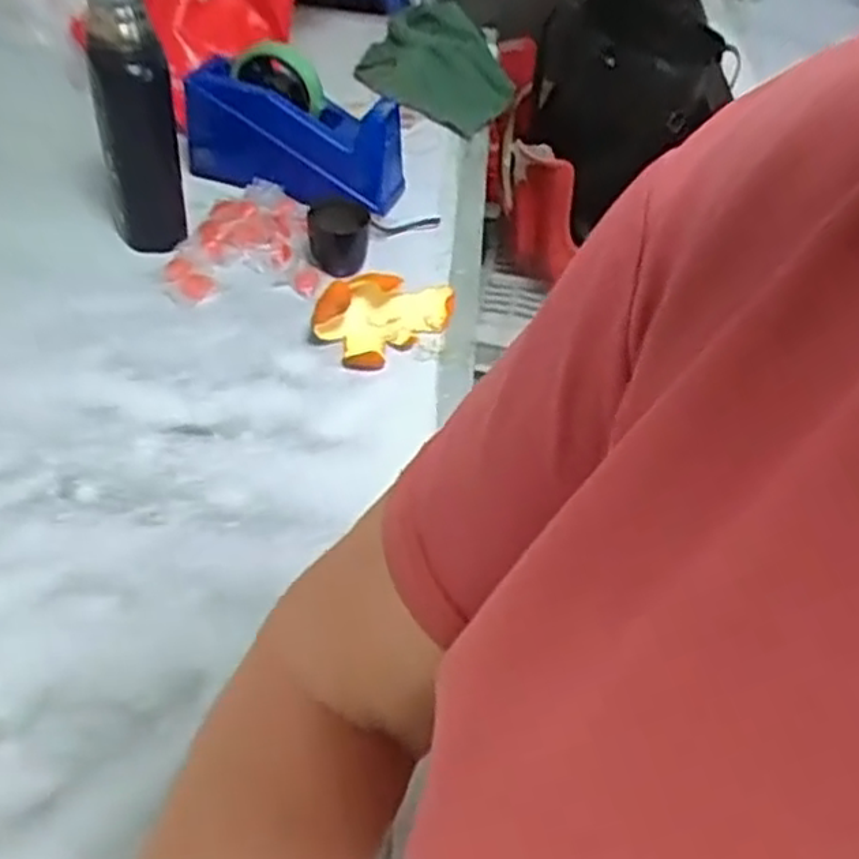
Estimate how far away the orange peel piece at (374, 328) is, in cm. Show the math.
Opposite edges: (311, 320), (449, 320)
Real size ≈ 11.0 cm
Size in pixels = 449 − 311 = 138 px
Focal length ≈ 880 px
Depth = focal length × real size ÷ size in pixels = 880 × 11.0 ÷ 138 = 70.1 cm
